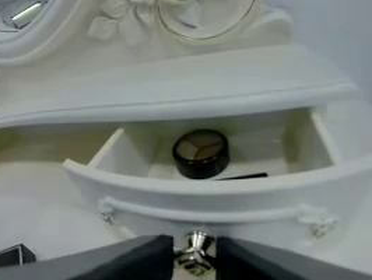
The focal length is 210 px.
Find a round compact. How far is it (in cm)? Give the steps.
Location: (200, 150)
Opposite edges: (172, 154), (228, 154)
Apparent span = 228 − 172 = 56 px
Actual span ≈ 4.6 cm
Distance = focal length × actual span ÷ apparent span = 210 × 4.6 ÷ 56 = 17.2 cm
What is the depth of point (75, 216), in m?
0.18
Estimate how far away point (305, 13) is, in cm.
22.6
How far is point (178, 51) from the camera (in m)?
0.25
